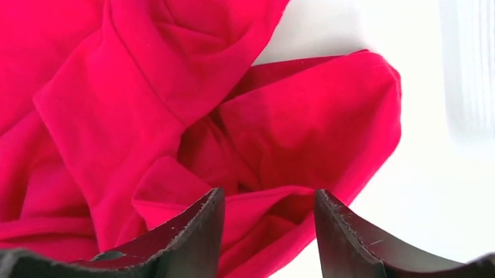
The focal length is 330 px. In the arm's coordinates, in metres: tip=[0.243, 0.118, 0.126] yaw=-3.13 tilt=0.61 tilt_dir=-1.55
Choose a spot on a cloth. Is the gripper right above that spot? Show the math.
Cloth: pixel (138, 108)
Spot straight below the gripper: (271, 150)
Offset right in the image ≈ -0.082 m
Offset up in the image ≈ 0.032 m
Image right, in the arm's axes = (cos(yaw), sin(yaw)) = (cos(-3.13), sin(-3.13)) = (-1.000, -0.012)
Image up, in the arm's axes = (-sin(yaw), cos(yaw)) = (0.012, -1.000)
Move = offset right × image right + offset up × image up = -0.082 × (-1.000, -0.012) + 0.032 × (0.012, -1.000) = (0.082, -0.031) m
New position = tip + move = (0.243, 0.118) + (0.082, -0.031) = (0.325, 0.087) m
Length of the move = √(0.082² + (-0.031)²) = 0.088 m
Lined up (within 0.02 m)? 0.088 ≥ 0.02, so no
